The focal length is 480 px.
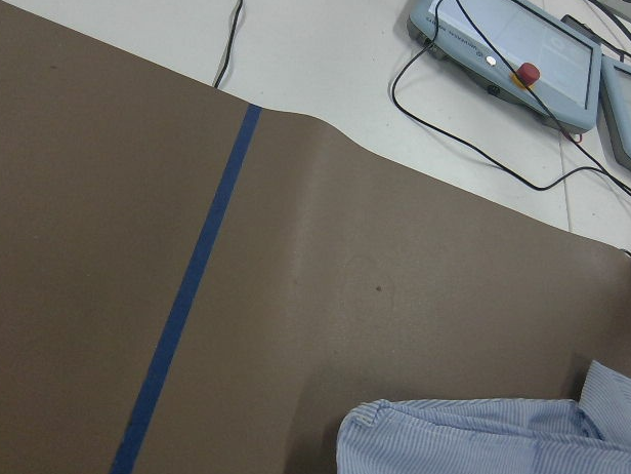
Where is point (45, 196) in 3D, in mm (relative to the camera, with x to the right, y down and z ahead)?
(-157, -24, 276)

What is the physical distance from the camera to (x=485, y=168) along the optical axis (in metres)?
0.588

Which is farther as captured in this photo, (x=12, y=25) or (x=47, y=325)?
(x=12, y=25)

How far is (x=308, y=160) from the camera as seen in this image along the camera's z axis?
13.99 inches

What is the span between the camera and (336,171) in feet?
1.184

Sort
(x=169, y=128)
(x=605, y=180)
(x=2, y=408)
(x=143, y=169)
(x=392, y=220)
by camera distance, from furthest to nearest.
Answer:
(x=605, y=180) > (x=392, y=220) > (x=169, y=128) > (x=143, y=169) > (x=2, y=408)

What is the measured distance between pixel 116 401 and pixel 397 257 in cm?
20.3

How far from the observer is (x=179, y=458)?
0.238 metres

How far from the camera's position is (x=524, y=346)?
0.347 m

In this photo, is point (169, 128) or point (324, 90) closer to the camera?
point (169, 128)

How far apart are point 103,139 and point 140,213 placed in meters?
0.059

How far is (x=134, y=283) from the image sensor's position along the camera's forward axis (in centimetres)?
27.1

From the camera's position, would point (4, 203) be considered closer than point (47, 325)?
No

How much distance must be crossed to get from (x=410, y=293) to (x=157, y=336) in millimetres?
170

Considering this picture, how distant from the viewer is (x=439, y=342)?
324 millimetres

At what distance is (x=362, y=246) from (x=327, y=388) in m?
0.103

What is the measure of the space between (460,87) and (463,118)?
5.6 centimetres

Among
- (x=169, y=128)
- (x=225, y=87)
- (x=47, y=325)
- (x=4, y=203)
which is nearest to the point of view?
(x=47, y=325)

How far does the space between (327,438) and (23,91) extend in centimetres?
28.4

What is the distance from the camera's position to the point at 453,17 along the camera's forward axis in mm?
656

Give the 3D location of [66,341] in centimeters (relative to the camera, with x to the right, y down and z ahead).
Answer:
(-12.9, 5.4, 24.5)

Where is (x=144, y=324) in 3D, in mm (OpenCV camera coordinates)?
(-94, 48, 262)

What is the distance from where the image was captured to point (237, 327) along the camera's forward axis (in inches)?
11.00
